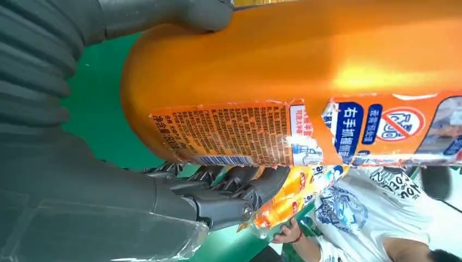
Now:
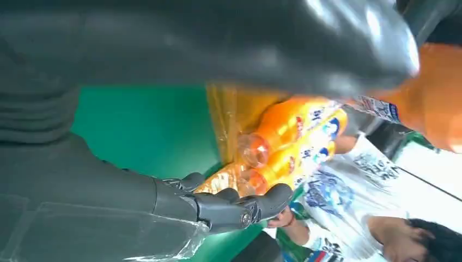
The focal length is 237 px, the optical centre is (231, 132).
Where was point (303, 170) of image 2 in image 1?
[314, 187]
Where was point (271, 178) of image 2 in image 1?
[279, 195]
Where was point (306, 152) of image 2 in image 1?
[319, 168]
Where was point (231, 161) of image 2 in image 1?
hidden
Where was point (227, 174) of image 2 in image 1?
hidden
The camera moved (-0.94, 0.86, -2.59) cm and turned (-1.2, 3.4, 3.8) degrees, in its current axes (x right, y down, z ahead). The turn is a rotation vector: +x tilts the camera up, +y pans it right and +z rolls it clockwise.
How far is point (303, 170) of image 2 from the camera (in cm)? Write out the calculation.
In image 1: (314, 187)
Lens distortion: small
Corrected for the turn = (314, 187) rotated by (1.2, -3.4, -3.8) degrees = (301, 176)
Shift in y = 176 - 170 = 6 px, too small to triangulate
Depth by eye ≈ 53.4 cm
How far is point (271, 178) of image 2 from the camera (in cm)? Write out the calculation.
In image 1: (279, 195)
Lens distortion: small
Corrected for the turn = (279, 195) rotated by (1.2, -3.4, -3.8) degrees = (268, 186)
Shift in y = 186 - 178 = 8 px, too small to triangulate
Depth by eye ≈ 44.4 cm
